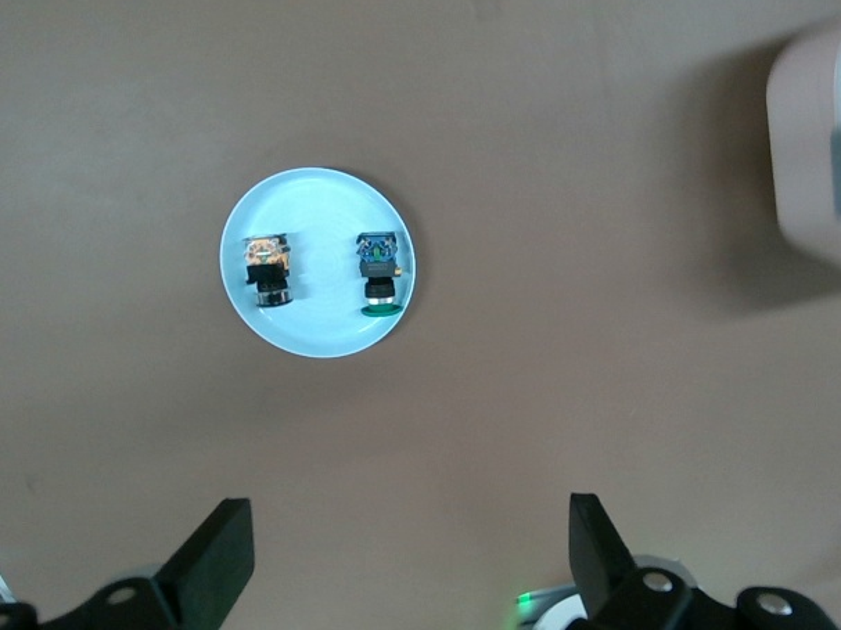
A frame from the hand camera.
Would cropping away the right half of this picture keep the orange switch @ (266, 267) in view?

yes

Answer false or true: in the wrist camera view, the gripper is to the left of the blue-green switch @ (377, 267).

false

